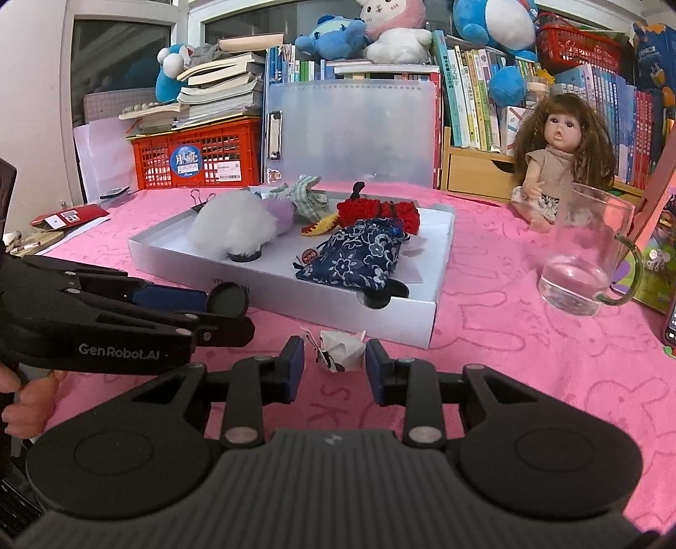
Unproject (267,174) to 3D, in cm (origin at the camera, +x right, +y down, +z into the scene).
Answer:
(-12.9, -18.4, 58.6)

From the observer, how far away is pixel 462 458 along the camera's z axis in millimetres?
47

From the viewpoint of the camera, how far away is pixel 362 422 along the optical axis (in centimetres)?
14.3

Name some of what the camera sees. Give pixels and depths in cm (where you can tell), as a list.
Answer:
- black round disc (225, 300): 21.5 cm
- blue floral pouch (359, 255): 23.2 cm
- crumpled white paper (340, 348): 13.4 cm
- doll (554, 160): 39.2 cm
- white fluffy toy (232, 228): 29.0 cm
- red knitted pouch (380, 210)

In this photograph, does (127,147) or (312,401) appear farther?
(127,147)

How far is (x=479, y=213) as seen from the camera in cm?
43.9

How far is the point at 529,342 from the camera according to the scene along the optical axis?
18.8cm

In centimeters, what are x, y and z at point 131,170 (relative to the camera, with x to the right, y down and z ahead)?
(-53.4, -25.9, 67.7)

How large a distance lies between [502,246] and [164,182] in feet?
2.428

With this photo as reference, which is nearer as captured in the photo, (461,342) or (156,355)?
(156,355)

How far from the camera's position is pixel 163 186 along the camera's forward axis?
0.692 metres

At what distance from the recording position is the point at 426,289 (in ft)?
0.803

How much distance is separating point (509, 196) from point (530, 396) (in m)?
0.548

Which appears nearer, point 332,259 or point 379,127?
point 332,259

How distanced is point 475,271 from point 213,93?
598 mm

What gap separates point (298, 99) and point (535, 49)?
0.545m

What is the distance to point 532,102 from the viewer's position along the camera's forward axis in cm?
44.4

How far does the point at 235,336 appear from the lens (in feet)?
0.554
